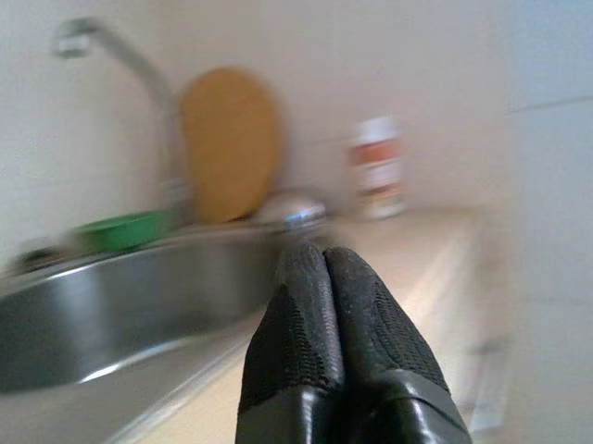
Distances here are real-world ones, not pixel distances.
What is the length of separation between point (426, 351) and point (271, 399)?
27 millimetres

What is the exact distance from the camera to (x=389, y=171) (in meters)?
0.487

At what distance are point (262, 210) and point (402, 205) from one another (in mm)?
200

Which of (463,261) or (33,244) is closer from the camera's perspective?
(463,261)

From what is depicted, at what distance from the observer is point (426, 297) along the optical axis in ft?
0.847

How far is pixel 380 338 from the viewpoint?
62mm

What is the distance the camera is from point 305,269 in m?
0.077

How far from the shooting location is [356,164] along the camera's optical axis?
493mm

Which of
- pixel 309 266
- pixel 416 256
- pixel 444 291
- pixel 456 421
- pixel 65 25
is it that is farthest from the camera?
pixel 65 25

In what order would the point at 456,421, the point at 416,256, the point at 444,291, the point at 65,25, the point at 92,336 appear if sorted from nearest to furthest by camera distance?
the point at 456,421, the point at 444,291, the point at 416,256, the point at 92,336, the point at 65,25

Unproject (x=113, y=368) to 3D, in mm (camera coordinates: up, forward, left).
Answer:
(-193, 492, 245)

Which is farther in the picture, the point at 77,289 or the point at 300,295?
the point at 77,289

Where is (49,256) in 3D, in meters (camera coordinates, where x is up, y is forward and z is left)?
(-0.047, 0.515, 0.345)

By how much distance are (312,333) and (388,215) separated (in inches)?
17.59

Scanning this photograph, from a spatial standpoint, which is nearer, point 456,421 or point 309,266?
point 456,421

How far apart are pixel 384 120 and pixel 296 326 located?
46.2 centimetres

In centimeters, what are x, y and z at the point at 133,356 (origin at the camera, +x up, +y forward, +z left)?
(-18.3, 51.1, 22.6)

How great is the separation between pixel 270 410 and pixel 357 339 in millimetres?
18

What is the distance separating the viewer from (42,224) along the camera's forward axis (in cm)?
54.7

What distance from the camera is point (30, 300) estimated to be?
44.6 centimetres

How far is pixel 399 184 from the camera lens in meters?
0.525

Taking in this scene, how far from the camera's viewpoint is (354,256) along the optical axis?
0.276 ft

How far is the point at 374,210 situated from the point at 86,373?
0.421 meters
